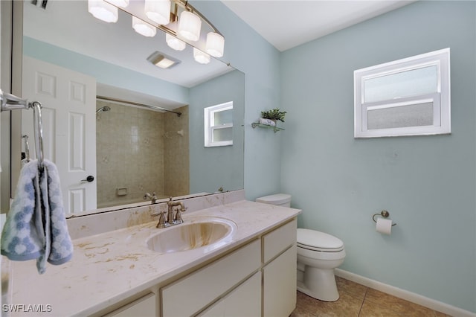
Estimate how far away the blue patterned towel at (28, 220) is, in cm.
38.0
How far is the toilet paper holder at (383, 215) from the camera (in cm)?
165.8
